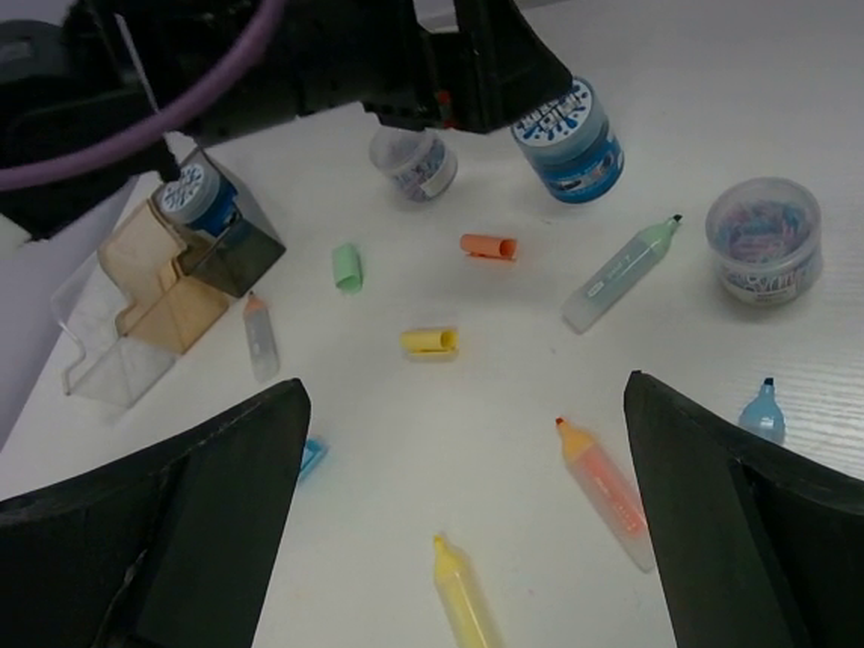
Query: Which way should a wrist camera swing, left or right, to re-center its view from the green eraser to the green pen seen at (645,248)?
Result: right
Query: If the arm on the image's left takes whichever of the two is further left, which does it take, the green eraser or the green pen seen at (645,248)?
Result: the green eraser
